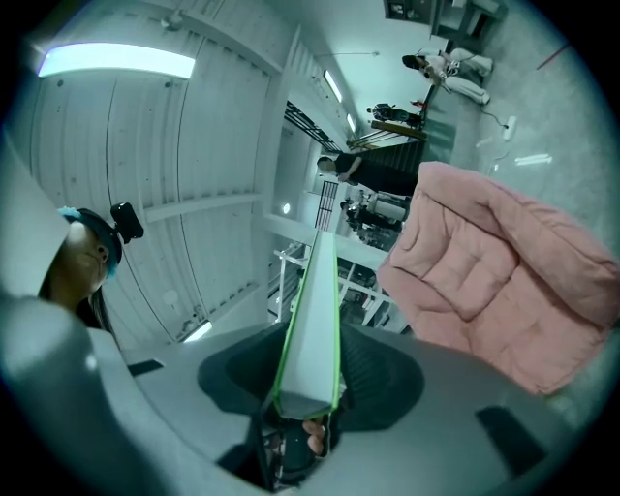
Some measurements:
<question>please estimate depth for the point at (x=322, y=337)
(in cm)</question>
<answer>The camera is 8.8 cm from the point at (x=322, y=337).</answer>
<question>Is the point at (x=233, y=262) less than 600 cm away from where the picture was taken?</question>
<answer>yes</answer>
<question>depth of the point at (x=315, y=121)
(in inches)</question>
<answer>Maybe 113.2 in.</answer>
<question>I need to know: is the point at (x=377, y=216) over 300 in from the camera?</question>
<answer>no</answer>
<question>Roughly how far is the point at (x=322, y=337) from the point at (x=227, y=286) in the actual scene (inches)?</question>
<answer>Approximately 105.5 in.</answer>
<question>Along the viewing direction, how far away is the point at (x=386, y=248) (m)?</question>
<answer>3.392 m or so.</answer>
